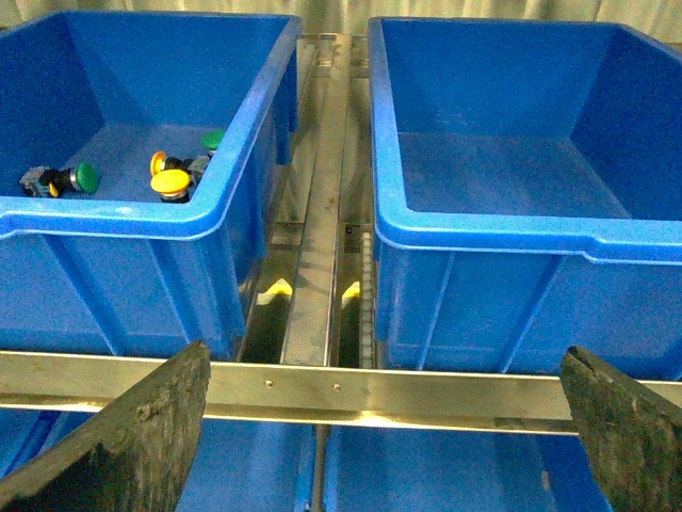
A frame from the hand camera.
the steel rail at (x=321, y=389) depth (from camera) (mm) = 336
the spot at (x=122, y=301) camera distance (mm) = 295
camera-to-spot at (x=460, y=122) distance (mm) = 671
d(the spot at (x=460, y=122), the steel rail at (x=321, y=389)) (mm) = 508
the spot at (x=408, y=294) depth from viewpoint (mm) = 278
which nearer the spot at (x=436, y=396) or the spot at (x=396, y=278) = spot at (x=396, y=278)
